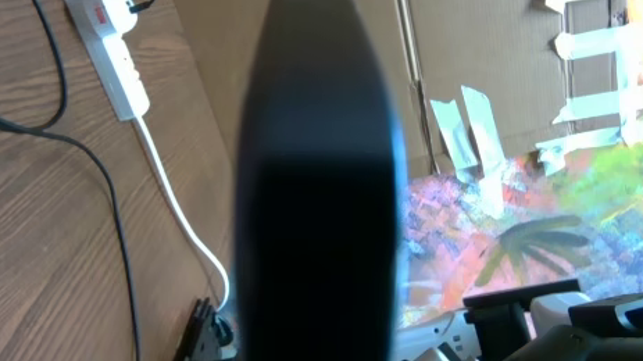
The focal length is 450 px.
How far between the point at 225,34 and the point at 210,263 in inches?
18.32

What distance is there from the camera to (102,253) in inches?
18.29

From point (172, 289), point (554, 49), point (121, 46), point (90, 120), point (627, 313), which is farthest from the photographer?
point (554, 49)

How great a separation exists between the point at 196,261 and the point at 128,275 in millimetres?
192

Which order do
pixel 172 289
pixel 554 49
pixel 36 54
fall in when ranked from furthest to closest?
1. pixel 554 49
2. pixel 172 289
3. pixel 36 54

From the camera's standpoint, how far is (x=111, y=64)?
53.3 centimetres

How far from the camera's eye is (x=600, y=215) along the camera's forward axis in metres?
1.09

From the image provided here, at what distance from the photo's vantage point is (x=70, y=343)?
389 millimetres

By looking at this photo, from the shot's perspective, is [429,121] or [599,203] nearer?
[429,121]

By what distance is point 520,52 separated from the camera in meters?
0.93

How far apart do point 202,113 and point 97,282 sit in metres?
0.51

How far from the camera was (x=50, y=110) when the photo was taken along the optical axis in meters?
0.43

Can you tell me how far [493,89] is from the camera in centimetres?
96.1

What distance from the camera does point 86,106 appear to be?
49.6 centimetres

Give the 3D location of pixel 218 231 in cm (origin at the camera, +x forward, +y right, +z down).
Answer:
(82.4, -18.9, 9.3)

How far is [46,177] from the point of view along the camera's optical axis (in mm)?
407

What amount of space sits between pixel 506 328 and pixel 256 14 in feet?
2.37

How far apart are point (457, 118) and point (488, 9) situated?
0.23 meters

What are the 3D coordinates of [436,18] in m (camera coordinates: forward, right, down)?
(0.902, 0.229, -0.323)

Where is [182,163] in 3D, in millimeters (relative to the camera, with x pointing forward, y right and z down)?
(735, -228, -29)

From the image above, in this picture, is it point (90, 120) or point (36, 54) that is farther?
point (90, 120)

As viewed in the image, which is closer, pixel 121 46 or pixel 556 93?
pixel 121 46

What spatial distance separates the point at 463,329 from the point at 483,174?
62.9cm
